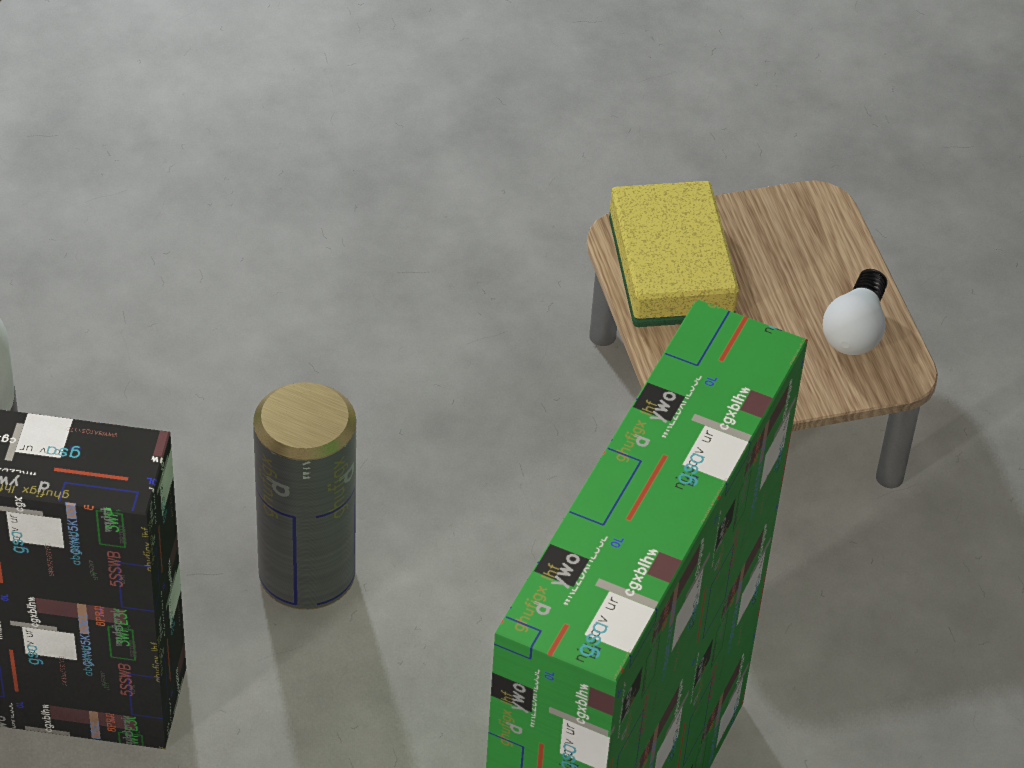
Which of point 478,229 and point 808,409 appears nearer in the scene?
point 808,409

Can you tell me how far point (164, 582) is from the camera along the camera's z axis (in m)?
1.426

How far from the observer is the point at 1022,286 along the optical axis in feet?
5.741

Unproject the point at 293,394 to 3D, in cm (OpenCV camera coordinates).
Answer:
(-11.3, 0.5, 148.6)

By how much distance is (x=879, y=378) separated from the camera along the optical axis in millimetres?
1576

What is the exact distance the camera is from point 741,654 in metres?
1.466

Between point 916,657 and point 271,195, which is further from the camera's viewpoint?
point 271,195

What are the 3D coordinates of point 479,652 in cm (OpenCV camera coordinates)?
(-1.8, 14.5, 154.7)

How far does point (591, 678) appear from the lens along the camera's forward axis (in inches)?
46.82

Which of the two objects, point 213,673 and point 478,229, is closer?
point 213,673

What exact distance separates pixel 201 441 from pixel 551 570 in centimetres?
46.3

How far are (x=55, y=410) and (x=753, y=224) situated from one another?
0.416m

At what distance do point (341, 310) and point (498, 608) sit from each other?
240mm

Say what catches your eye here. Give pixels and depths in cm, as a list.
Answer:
- can [305,494]: 148.3 cm
- box [656,566]: 122.4 cm

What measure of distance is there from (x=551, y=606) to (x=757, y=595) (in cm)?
26.2

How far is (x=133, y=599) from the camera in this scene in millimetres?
1402

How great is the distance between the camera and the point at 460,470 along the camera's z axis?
5.354 ft

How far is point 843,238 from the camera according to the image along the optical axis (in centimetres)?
164.8
